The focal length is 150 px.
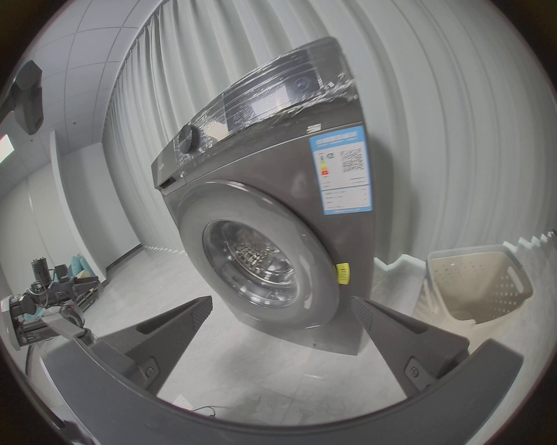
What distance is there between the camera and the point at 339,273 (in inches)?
10.14

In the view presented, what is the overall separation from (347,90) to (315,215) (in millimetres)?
171

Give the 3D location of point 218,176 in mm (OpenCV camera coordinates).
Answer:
(-116, -88, 274)

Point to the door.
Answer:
(260, 255)

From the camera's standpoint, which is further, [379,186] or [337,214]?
[379,186]

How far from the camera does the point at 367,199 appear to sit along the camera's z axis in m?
0.18

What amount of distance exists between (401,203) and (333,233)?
62.6 centimetres

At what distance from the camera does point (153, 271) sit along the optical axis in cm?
159.6

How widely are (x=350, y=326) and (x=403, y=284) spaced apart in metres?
0.55

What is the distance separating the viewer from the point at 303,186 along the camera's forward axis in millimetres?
212

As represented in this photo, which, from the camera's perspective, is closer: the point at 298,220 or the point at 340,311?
the point at 298,220

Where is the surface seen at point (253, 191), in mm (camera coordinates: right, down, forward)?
(-41, -51, 250)

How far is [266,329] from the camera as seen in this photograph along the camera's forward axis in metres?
0.58

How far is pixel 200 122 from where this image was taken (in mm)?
232

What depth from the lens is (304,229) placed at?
0.25 meters

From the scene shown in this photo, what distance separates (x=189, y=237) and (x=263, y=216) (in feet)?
0.98

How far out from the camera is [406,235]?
0.66 metres

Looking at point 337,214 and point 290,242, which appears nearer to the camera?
point 337,214
